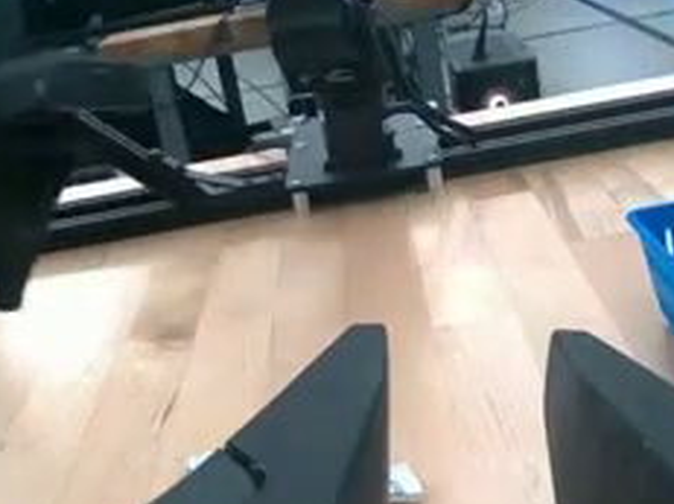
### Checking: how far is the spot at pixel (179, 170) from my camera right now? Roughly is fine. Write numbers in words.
seventy-seven centimetres

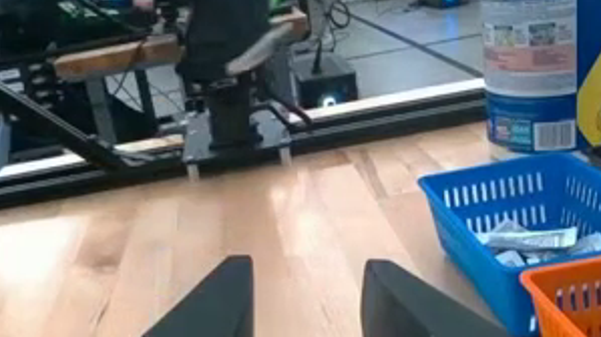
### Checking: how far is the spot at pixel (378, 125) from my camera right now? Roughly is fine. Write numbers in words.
seventy-eight centimetres

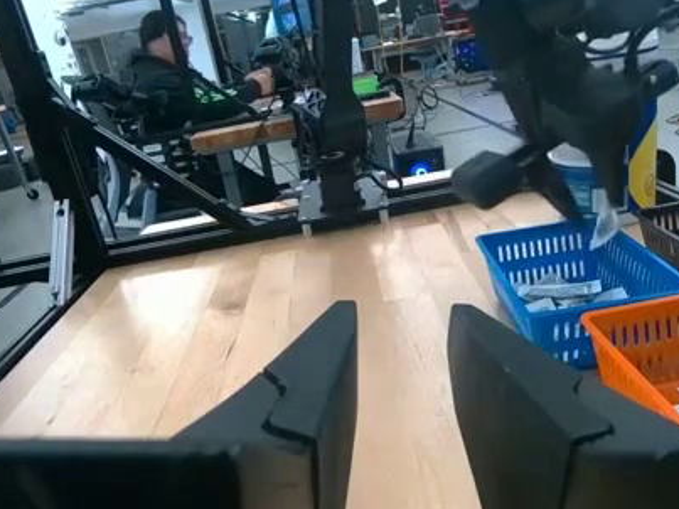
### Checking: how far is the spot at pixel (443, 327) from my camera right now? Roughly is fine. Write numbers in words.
forty-eight centimetres

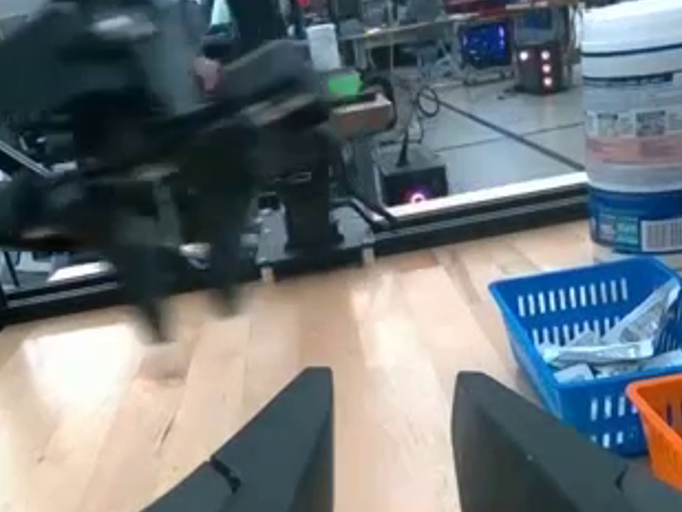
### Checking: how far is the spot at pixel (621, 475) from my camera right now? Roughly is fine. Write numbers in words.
seven centimetres

